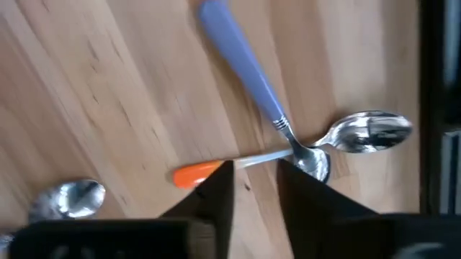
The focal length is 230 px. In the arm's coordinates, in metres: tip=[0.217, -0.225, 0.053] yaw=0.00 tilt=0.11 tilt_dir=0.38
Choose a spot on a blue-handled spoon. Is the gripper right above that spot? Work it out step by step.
Blue-handled spoon: at (245, 65)
Spot straight below the gripper: (239, 124)
Gap right in the picture ≈ 0.002 m
Gap up in the picture ≈ 0.043 m
Picture right, in the arm's axes = (cos(yaw), sin(yaw)) = (cos(0.00), sin(0.00)) = (1.000, 0.000)
Picture up, in the arm's axes = (-sin(yaw), cos(yaw)) = (0.000, 1.000)
Move = gap right · picture right + gap up · picture up = 0.002 · (1.000, 0.000) + 0.043 · (0.000, 1.000) = (0.002, 0.043) m
New position = tip + move = (0.217, -0.225) + (0.002, 0.043) = (0.219, -0.182) m
Distance to move = √(0.002² + 0.043²) = 0.043 m
Lined up (within 0.02 m)? 0.043 ≥ 0.02, so no
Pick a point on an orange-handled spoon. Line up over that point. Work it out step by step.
Orange-handled spoon: at (248, 160)
Spot straight below the gripper: (239, 124)
Gap right in the picture ≈ 0.007 m
Gap up in the picture ≈ -0.031 m
Picture right, in the arm's axes = (cos(yaw), sin(yaw)) = (cos(0.00), sin(0.00)) = (1.000, 0.000)
Picture up, in the arm's axes = (-sin(yaw), cos(yaw)) = (0.000, 1.000)
Move = gap right · picture right + gap up · picture up = 0.007 · (1.000, 0.000) + (-0.031) · (0.000, 1.000) = (0.007, -0.031) m
New position = tip + move = (0.217, -0.225) + (0.007, -0.031) = (0.224, -0.256) m
Distance to move = √(0.007² + (-0.031)²) = 0.032 m
Already lined up (within 0.02 m)? 0.032 ≥ 0.02, so no
